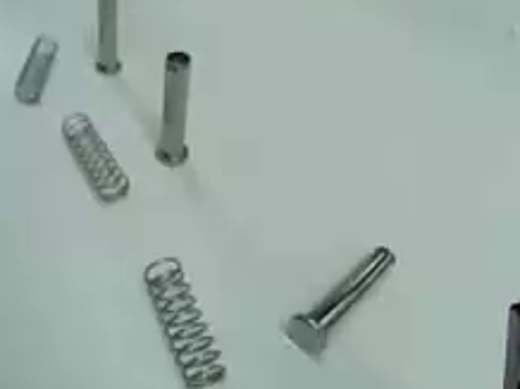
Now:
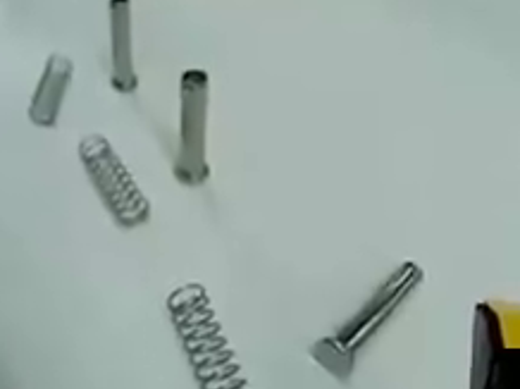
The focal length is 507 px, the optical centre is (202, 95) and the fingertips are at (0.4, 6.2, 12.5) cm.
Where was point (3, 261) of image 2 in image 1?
out of view
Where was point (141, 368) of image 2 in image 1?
[116, 342]
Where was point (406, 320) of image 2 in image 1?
[380, 301]
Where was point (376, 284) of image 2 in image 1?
[350, 266]
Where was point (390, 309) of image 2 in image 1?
[363, 289]
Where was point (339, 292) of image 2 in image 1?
[315, 273]
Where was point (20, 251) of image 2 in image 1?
[0, 226]
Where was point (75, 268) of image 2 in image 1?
[54, 242]
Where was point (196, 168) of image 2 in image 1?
[176, 149]
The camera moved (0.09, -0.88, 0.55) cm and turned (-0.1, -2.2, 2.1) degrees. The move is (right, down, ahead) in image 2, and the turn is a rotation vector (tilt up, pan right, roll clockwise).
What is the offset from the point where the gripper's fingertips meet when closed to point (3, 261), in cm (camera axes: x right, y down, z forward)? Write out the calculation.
In image 1: out of view, so can't triangulate
Estimated depth: about 20.1 cm
Right of the camera: about -8.7 cm
Down from the camera: about 7.2 cm
From the fingertips = (right, down, depth) - fingertips = (-8.7, 7.2, 20.1) - (0.4, 6.2, 12.5) = (-9.1, 1.0, 7.6) cm
Would closing now pinch that exact spot? no
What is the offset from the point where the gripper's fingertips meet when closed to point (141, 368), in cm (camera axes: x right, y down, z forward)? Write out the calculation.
In image 1: (116, 342)
Lens distortion: too large to triangulate
Estimated depth: about 16.5 cm
Right of the camera: about -2.2 cm
Down from the camera: about 10.0 cm
From the fingertips = (right, down, depth) - fingertips = (-2.2, 10.0, 16.5) - (0.4, 6.2, 12.5) = (-2.6, 3.8, 4.0) cm
Would closing now pinch that exact spot? no
